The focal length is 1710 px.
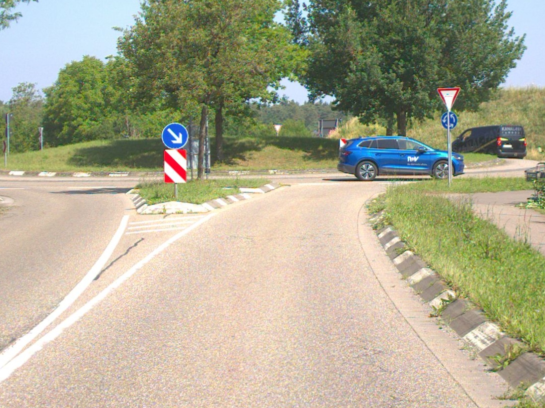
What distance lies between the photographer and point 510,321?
43.4ft

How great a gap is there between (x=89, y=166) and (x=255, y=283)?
49297 mm

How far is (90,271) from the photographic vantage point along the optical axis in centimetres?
2021

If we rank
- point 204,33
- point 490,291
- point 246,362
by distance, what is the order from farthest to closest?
point 204,33, point 490,291, point 246,362

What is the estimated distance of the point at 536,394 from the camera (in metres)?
9.51

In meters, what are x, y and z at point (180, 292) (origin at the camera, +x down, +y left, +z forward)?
(0.90, 0.94, 17.43)

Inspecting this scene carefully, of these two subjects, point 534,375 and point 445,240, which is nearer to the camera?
point 534,375

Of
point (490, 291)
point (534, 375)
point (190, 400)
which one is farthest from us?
point (490, 291)

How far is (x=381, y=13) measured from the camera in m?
72.4

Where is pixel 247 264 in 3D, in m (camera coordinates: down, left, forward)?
(0.75, 0.31, 21.30)

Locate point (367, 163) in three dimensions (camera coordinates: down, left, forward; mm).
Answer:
(-1468, -3424, 61663)

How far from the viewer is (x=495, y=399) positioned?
10189mm

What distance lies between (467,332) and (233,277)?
5.93 meters

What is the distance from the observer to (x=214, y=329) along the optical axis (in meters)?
14.0

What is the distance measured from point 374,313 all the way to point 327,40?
55240 millimetres

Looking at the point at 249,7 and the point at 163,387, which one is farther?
the point at 249,7

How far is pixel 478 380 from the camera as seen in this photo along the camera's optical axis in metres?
11.0

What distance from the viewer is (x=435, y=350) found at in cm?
1264

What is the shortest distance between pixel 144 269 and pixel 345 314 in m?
5.38

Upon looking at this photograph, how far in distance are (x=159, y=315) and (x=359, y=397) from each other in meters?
5.03

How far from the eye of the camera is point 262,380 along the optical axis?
10.8 meters

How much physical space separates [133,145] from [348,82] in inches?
394

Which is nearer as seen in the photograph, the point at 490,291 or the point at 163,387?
the point at 163,387
